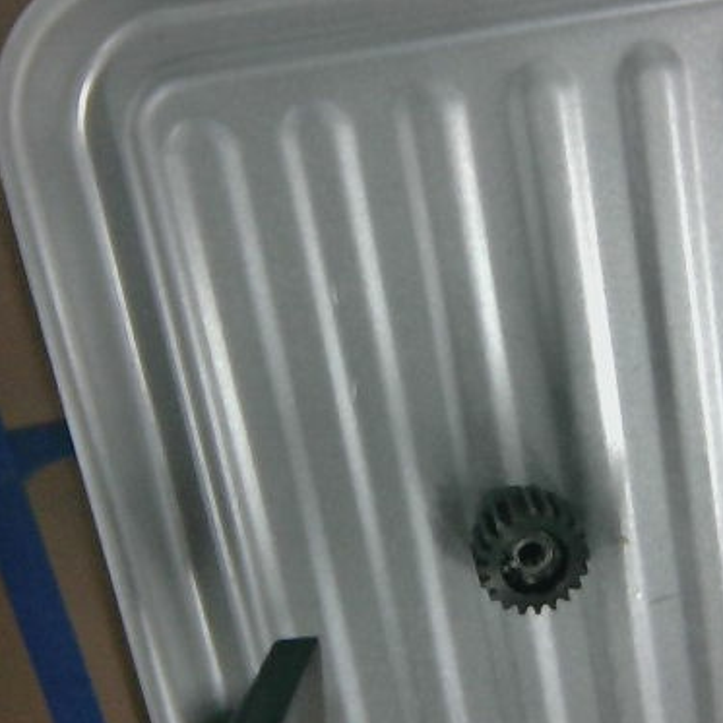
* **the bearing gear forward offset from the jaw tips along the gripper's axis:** 0.5 inches
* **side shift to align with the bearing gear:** 0.2 inches left
